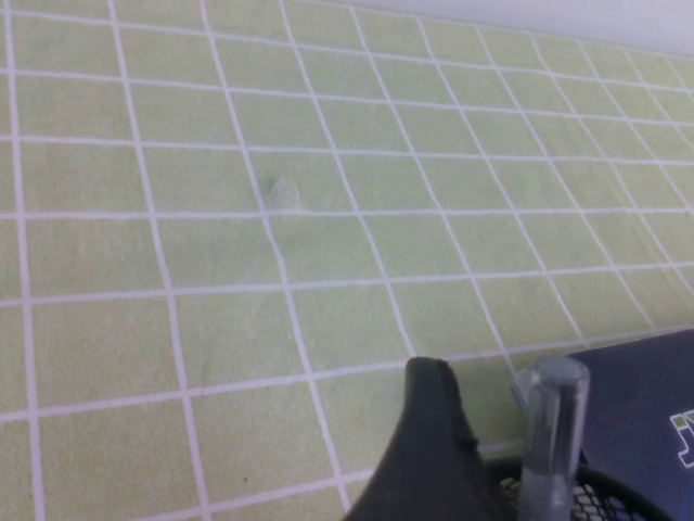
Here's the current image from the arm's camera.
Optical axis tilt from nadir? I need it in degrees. approx. 42 degrees
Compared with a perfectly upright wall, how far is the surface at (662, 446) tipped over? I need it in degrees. approx. 89 degrees
